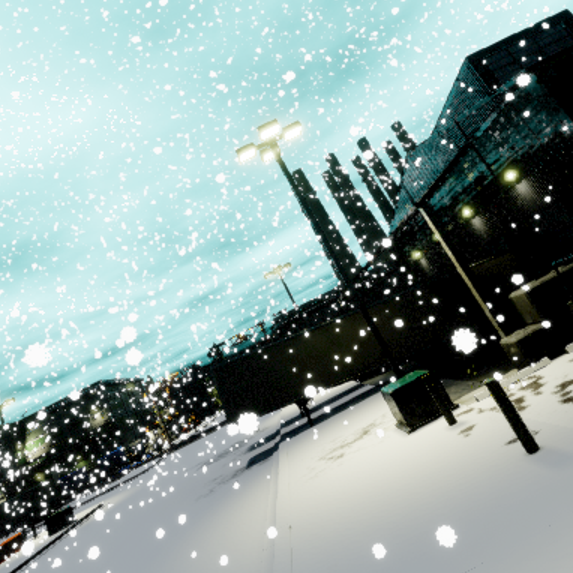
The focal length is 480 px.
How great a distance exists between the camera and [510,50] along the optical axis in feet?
66.0

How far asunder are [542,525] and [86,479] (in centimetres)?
7354

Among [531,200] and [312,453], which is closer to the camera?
[312,453]

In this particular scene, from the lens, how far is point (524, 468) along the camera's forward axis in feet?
26.1

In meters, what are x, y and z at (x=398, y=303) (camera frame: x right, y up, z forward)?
(5.14, -0.59, 23.51)

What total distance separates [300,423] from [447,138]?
16.1m

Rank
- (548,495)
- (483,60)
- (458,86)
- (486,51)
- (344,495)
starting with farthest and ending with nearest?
(458,86)
(486,51)
(483,60)
(344,495)
(548,495)

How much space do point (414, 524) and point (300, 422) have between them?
1874cm

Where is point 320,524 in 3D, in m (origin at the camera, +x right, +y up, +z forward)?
(0.57, -4.36, 9.98)

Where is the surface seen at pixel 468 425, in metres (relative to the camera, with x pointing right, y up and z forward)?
(3.88, -2.87, 11.41)

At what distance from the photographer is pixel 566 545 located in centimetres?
570

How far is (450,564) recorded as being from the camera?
21.0 feet

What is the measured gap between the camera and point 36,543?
3312 centimetres

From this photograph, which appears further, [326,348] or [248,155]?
[326,348]

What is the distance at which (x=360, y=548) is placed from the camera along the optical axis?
808 centimetres

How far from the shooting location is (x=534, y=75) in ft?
53.5

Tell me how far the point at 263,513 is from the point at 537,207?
1581 centimetres

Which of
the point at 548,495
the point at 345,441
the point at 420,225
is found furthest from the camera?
the point at 420,225

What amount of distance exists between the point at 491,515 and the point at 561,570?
69.3 inches

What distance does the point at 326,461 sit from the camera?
48.8 ft

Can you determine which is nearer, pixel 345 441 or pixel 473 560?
pixel 473 560

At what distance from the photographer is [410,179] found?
3017 centimetres

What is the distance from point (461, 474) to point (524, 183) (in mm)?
15325
